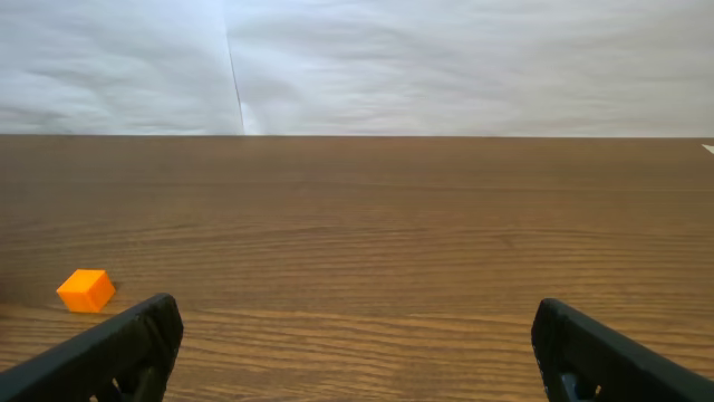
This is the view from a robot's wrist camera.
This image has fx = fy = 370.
1. Current distance from fingertips to the orange cube? Use centimeters.
31.0 centimeters
